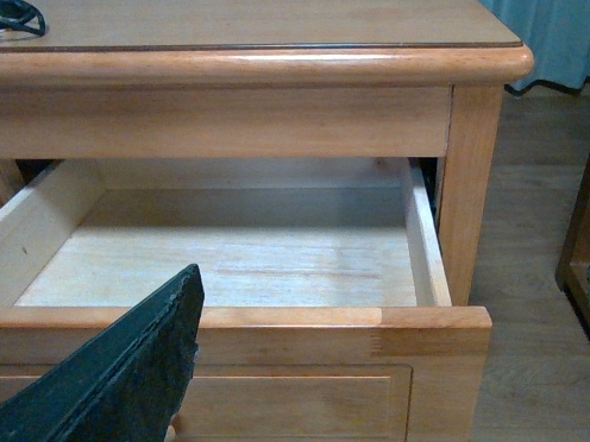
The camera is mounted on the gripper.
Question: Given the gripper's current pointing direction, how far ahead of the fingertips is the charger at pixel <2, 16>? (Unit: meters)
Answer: 0.279 meters

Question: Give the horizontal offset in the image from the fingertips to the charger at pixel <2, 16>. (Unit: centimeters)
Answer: 26.4 centimeters to the left

